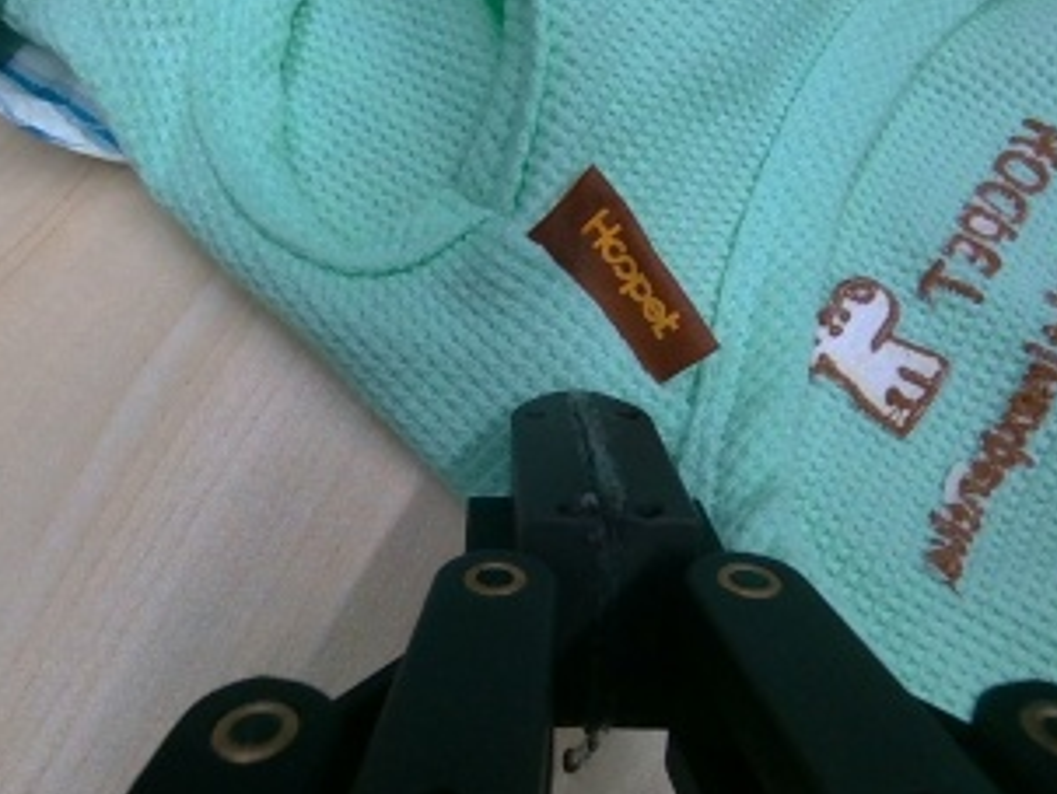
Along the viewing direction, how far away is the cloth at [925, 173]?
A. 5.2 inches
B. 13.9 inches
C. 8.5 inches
A
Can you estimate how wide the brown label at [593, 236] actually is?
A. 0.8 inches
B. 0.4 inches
B
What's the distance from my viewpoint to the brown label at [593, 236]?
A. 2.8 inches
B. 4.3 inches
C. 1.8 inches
B
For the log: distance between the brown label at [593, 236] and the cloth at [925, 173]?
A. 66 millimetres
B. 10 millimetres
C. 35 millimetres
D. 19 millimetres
A
